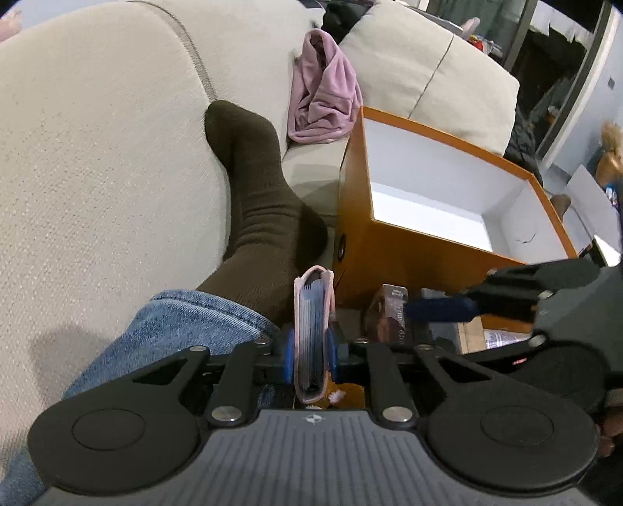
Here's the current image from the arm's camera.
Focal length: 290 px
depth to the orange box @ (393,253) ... 22.5 cm
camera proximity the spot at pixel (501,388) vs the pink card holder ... The spot at pixel (501,388)
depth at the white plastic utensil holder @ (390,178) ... Not in frame
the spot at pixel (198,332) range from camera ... 14.7 cm
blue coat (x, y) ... Not in view
